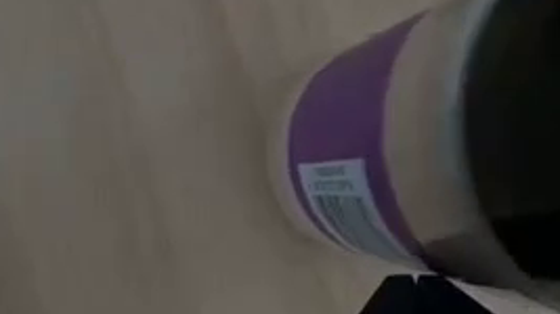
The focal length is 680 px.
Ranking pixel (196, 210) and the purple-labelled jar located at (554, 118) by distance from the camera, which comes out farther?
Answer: pixel (196, 210)
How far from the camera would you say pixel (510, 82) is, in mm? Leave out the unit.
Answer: 66
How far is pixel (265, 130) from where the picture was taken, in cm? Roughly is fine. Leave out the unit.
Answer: 15
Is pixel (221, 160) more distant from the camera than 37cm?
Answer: no
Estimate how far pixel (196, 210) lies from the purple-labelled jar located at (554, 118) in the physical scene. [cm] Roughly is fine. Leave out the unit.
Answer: 10
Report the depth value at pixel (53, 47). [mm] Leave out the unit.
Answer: 145
